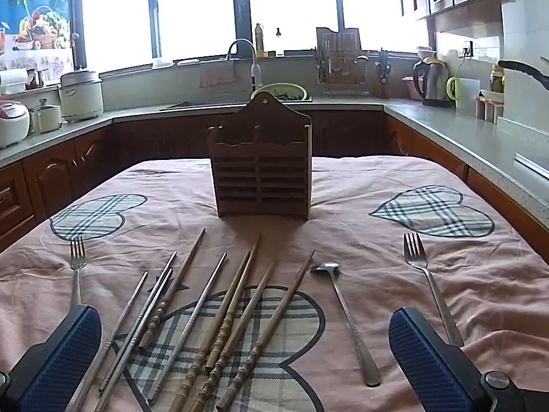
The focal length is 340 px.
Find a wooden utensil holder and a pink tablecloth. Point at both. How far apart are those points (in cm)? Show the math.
Wooden utensil holder: pixel (261, 168), depth ≈ 51.0 cm
Pink tablecloth: pixel (515, 310), depth ≈ 24.6 cm
Difference across the image ≈ 28.6 cm
Depth difference = 51.0 − 24.6 = 26.4 cm
Straight-line distance = √(difference across the image² + depth difference²) = √(28.6² + 26.4²) = 38.9 cm
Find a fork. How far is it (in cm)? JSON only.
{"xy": [77, 268], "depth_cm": 41.8}
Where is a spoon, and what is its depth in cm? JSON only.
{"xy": [349, 321], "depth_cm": 29.0}
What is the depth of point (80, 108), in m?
1.957
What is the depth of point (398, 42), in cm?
225.6
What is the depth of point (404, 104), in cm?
161.6
